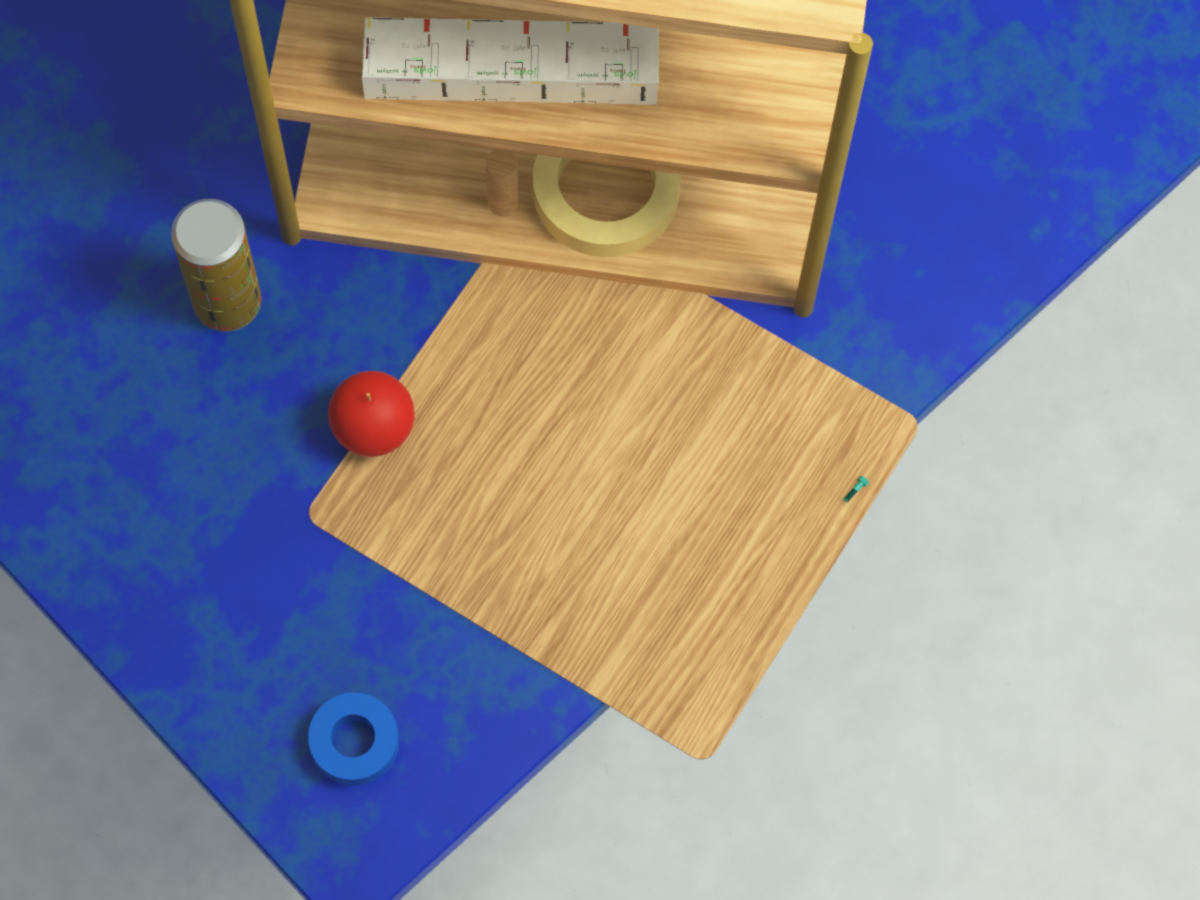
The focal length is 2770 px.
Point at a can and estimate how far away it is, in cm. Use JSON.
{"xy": [216, 264], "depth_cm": 201.0}
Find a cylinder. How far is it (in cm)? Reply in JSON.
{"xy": [502, 182], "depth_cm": 209.2}
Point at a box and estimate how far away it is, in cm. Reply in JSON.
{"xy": [510, 61], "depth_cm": 192.7}
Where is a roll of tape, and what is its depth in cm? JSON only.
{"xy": [344, 714], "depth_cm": 201.0}
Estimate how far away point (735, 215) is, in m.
2.153
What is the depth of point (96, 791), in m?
2.714
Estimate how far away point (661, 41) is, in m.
1.973
